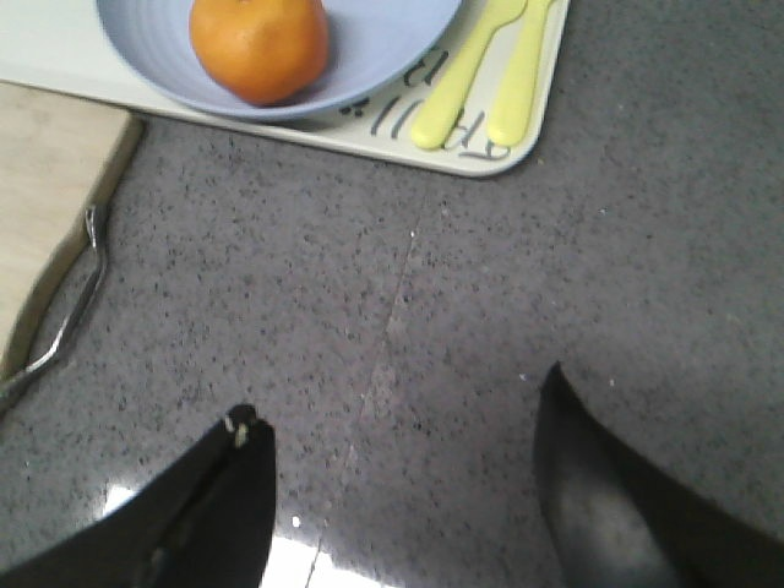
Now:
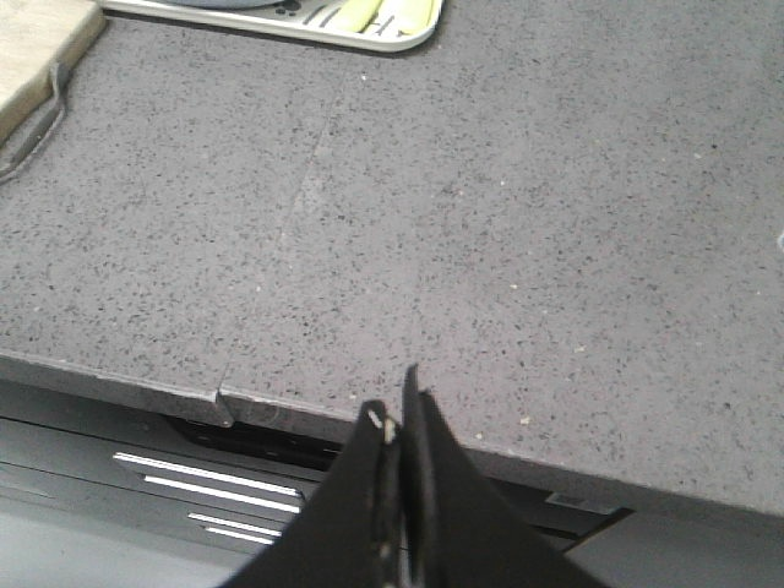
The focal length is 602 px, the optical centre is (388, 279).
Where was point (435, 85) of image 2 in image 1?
[532, 223]
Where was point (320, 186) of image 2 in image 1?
[393, 379]
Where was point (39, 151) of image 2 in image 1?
[85, 321]
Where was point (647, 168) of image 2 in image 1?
out of view
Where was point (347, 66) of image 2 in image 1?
[425, 194]
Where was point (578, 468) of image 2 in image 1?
out of view
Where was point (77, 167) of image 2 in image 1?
[126, 345]
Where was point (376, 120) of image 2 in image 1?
[459, 280]
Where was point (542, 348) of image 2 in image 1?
out of view
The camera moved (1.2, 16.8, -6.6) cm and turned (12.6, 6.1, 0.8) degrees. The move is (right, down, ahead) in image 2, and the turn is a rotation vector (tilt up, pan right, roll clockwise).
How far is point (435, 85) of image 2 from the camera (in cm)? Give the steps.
Same point in image 1: (532, 223)
Lens distortion: small
Without the rotation = (532, 223) rotated by (-12.6, -6.1, -0.8) degrees = (466, 354)
Shift in y = 354 - 85 = 269 px
Pixels from centre = 354 - 279 = 75 px
Depth = (focal length × move down - pixels from centre × move ahead) / shift = (602 × 16.8 - 75 × (-6.6)) / 269 = (10113.6 - (-495)) / 269 = 10608.6 / 269 = 39.4 cm
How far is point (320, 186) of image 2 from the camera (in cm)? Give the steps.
Same point in image 1: (393, 379)
Lens distortion: small
Without the rotation = (393, 379) rotated by (-12.6, -6.1, -0.8) degrees = (329, 524)
Shift in y = 524 - 186 = 338 px
Pixels from centre = 524 - 279 = 245 px
Depth = (focal length × move down - pixels from centre × move ahead) / shift = (602 × 16.8 - 245 × (-6.6)) / 338 = (10113.6 - (-1617)) / 338 = 11730.6 / 338 = 34.7 cm
